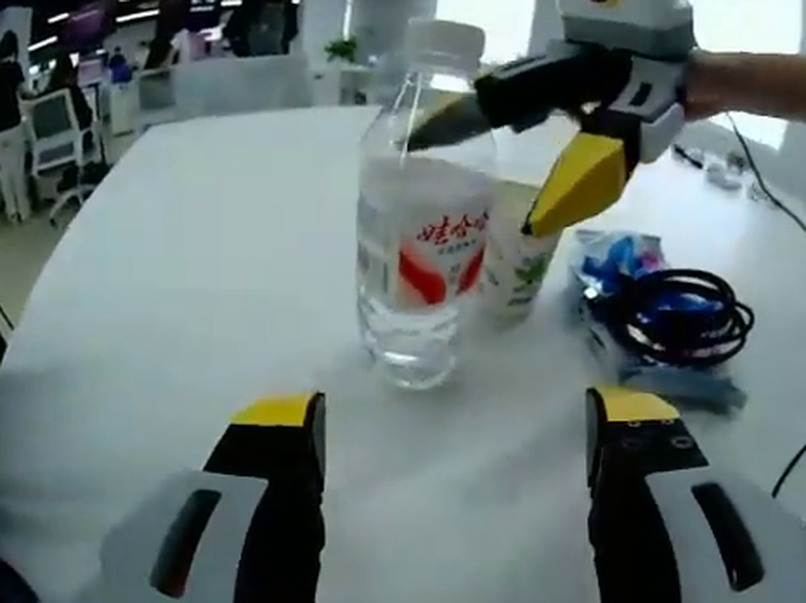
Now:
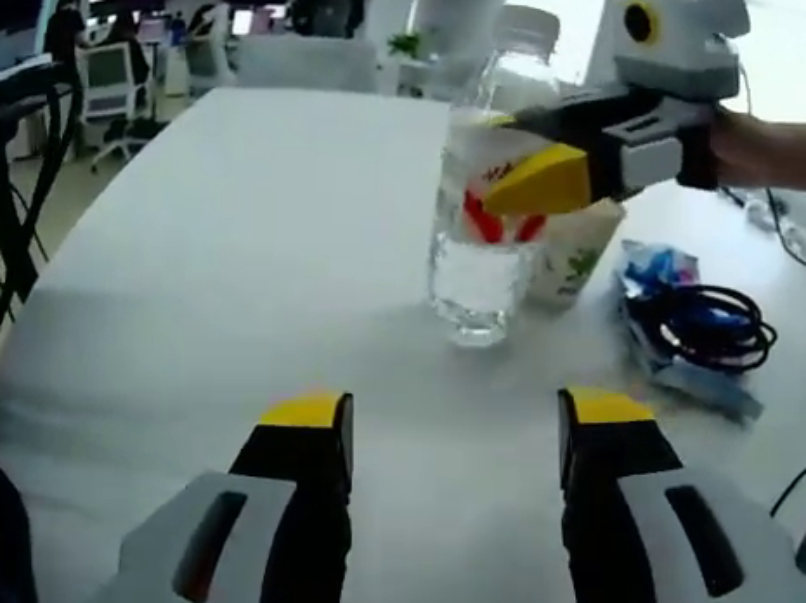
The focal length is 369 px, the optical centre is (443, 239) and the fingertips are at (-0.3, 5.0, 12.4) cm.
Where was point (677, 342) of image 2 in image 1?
[646, 340]
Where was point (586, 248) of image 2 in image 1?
[533, 256]
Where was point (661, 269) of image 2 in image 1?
[621, 260]
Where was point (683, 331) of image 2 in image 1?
[652, 327]
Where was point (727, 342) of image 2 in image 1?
[700, 331]
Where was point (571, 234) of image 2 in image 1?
[513, 245]
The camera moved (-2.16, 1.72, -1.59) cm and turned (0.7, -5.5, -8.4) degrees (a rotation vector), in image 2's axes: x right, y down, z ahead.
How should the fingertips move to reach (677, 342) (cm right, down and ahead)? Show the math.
Match in image 1: (646, 340)
Lens distortion: significant, but it mostly cancels in the depth
With the camera's turn undone = (646, 340) rotated by (-0.7, 5.5, 8.4) degrees = (677, 384)
Disparity in y = 384 − 342 = 42 px
Pixels from centre = 384 − 239 = 145 px
Depth = (focal length × move down − pixels from centre × move ahead) ÷ disparity = (369 × 1.72 − 145 × (-1.59)) ÷ 42 = (634.68 − (-230.55)) ÷ 42 = 865.23 ÷ 42 = 20.6 cm
Right of the camera ≈ 15.9 cm
Down from the camera ≈ 7.0 cm
Offset = (right, down, depth) − fingertips = (15.9, 7.0, 20.6) − (-0.3, 5.0, 12.4) = (16.2, 2.0, 8.2) cm
Would the fingertips close on that exact spot? no
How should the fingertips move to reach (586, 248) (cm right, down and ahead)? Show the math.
Match in image 1: (533, 256)
Lens distortion: small
With the camera's turn undone = (533, 256) rotated by (-0.7, 5.5, 8.4) degrees = (568, 277)
Disparity in y = 277 − 248 = 29 px
Pixels from centre = 277 − 239 = 38 px
Depth = (focal length × move down − pixels from centre × move ahead) ÷ disparity = (369 × 1.72 − 38 × (-1.59)) ÷ 29 = (634.68 − (-60.42)) ÷ 29 = 695.1 ÷ 29 = 24.0 cm
Right of the camera ≈ 9.8 cm
Down from the camera ≈ 0.7 cm
Offset = (right, down, depth) − fingertips = (9.8, 0.7, 24.0) − (-0.3, 5.0, 12.4) = (10.1, -4.3, 11.6) cm
Would the fingertips close on that exact spot? no
